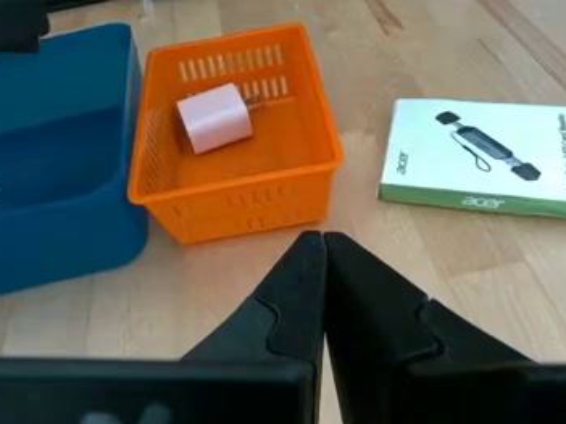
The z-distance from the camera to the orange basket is 269 millimetres.
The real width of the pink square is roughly 46 millimetres.
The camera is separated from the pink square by 354 millimetres.
